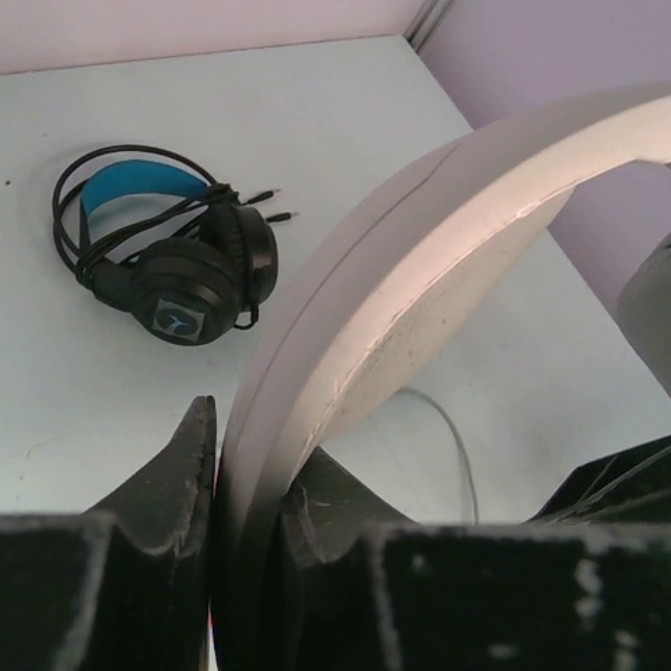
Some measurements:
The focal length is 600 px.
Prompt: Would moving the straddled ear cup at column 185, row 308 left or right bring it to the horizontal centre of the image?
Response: right

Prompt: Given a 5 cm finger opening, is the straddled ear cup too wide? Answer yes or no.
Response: yes

